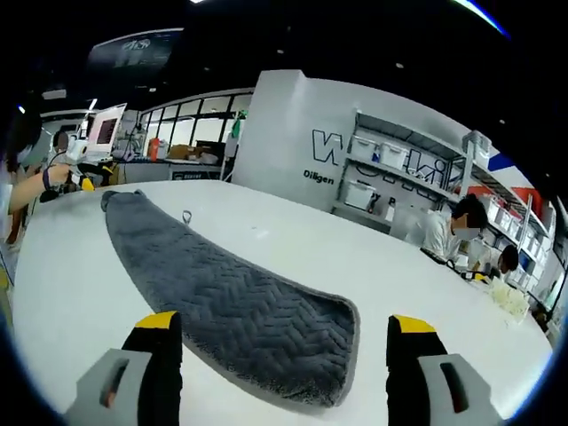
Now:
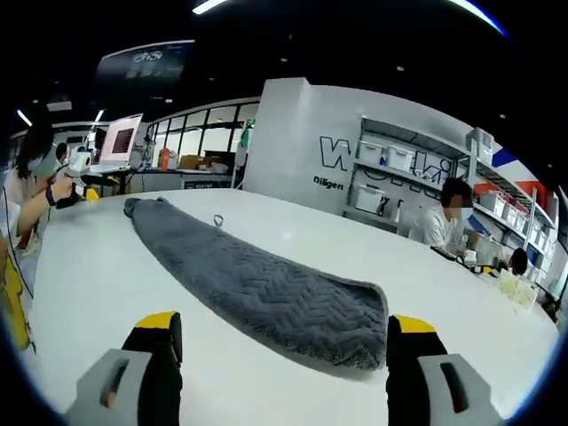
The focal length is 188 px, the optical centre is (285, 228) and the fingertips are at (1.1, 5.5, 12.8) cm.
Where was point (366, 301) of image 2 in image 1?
[336, 318]
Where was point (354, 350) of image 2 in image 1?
[303, 386]
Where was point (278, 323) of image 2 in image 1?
[222, 343]
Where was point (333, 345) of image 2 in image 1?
[279, 377]
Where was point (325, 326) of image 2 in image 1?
[277, 349]
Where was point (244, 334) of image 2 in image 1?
[190, 351]
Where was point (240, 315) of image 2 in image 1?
[185, 329]
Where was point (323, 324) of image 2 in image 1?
[276, 346]
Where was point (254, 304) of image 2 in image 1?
[202, 317]
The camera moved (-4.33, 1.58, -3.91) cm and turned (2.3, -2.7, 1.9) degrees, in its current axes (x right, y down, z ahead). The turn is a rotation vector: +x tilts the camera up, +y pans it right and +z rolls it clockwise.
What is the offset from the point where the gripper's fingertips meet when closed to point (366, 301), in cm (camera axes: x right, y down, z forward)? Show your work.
In image 1: (336, 318)
Lens distortion: large, but it mostly cancels out here
With the camera's turn undone = (336, 318) rotated by (-2.3, 2.7, -1.9) degrees = (350, 327)
Shift in y = 327 − 301 = 26 px
Pixels from centre = 327 − 228 = 99 px
Depth = (focal length × move down − pixels from centre × move ahead) / shift = (188 × 1.58 − 99 × (-3.91)) / 26 = (297.04 − (-387.09)) / 26 = 684.13 / 26 = 26.3 cm
Right of the camera ≈ 12.9 cm
Down from the camera ≈ 11.7 cm
Offset = (right, down, depth) − fingertips = (12.9, 11.7, 26.3) − (1.1, 5.5, 12.8) = (11.8, 6.2, 13.5) cm
Would closing now pinch that exact spot? no
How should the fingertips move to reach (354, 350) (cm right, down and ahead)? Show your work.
In image 1: (303, 386)
Lens distortion: too large to triangulate
Estimated depth ≈ 15.7 cm
Right of the camera ≈ 7.2 cm
Down from the camera ≈ 12.8 cm
Offset = (right, down, depth) − fingertips = (7.2, 12.8, 15.7) − (1.1, 5.5, 12.8) = (6.1, 7.3, 2.9) cm
Would closing now pinch that exact spot? no
